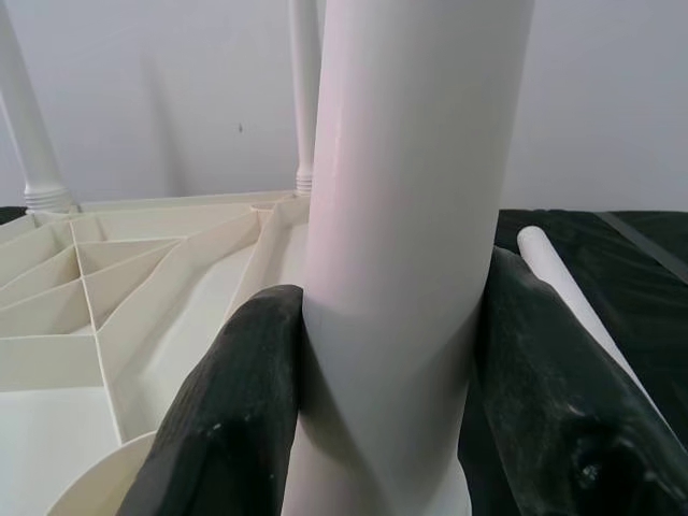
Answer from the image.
**Question:** Can you estimate how far the surface at 358,257 is from the surface at 529,410 (m)?
**Answer:** 0.034 metres.

**Question:** Let me know the depth of the surface at 435,252. Report lengths in m.
**Answer:** 0.070 metres.

**Question:** What's the camera depth reading for the surface at 458,278 (m)?
**Answer:** 0.072 metres.

**Question:** Estimate the distance from the camera to the surface at 330,176. Report lengths in m.
**Answer:** 0.074 metres.

**Question:** depth from camera for the surface at 410,70
Report lengths in m.
**Answer:** 0.065 metres.

**Question:** Camera distance of the surface at 529,410 (m)?
**Answer:** 0.060 metres.

